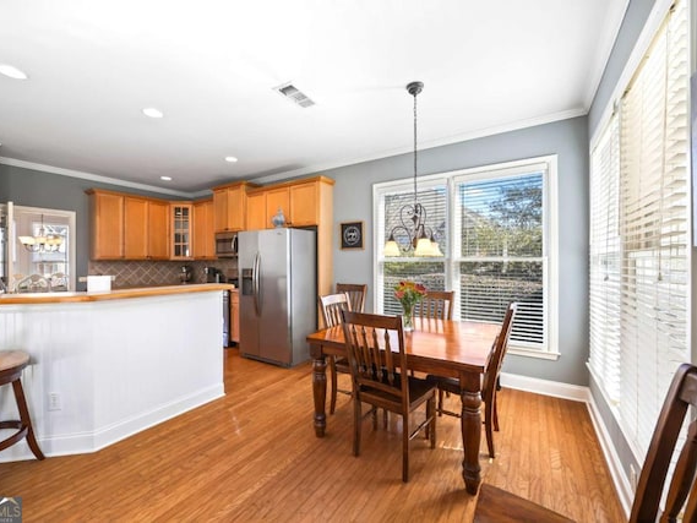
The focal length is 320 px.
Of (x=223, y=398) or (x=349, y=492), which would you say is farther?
(x=223, y=398)

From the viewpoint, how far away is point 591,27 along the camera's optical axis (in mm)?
1946

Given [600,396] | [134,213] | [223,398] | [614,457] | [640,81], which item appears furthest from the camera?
[134,213]

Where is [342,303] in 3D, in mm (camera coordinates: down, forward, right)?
(405, 3086, -69)

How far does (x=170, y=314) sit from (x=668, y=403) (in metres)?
2.92

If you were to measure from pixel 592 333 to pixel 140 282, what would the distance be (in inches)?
243

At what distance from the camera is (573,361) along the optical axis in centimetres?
301

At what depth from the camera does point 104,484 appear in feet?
5.94

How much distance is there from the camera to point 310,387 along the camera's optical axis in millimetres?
3294

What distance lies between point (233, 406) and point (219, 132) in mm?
2745

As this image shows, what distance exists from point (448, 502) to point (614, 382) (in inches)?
51.5

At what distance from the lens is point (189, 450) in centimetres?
218

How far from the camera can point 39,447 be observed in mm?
2026

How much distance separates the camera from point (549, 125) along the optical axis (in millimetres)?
3097

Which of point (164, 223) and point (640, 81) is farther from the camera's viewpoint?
point (164, 223)

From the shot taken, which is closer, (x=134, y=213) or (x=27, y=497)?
(x=27, y=497)

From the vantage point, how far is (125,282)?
5.12 meters

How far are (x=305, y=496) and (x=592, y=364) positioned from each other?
248cm

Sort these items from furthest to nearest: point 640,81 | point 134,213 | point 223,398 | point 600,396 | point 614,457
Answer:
point 134,213 → point 223,398 → point 600,396 → point 614,457 → point 640,81

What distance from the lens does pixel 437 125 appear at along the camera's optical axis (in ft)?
10.8

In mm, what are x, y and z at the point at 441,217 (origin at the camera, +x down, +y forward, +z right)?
(-503, 3692, 1052)

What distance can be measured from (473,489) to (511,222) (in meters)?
2.43

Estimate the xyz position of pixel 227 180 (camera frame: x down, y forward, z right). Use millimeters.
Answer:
(-1356, 5268, -2051)
